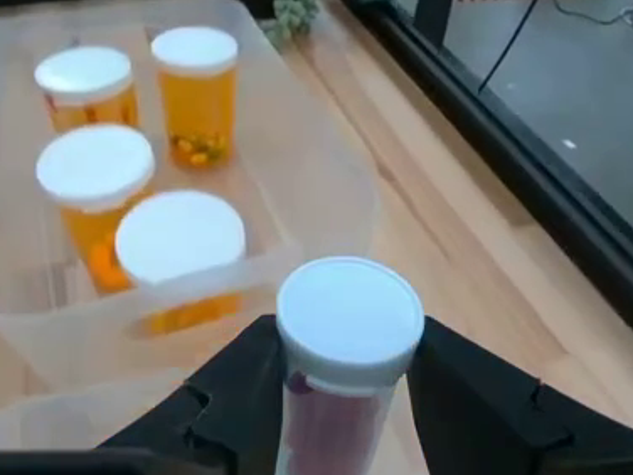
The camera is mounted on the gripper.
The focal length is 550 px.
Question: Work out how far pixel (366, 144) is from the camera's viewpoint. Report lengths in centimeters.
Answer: It's 35.3 cm away.

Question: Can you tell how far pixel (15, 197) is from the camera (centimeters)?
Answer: The camera is 29.6 cm from pixel (15, 197).

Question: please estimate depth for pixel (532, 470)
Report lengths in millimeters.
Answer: Approximately 61 mm.

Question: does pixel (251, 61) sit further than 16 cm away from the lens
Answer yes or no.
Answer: yes

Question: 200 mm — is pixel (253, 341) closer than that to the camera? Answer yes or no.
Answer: yes

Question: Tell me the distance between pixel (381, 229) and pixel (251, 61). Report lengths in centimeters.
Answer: Straight line: 11.5 cm.

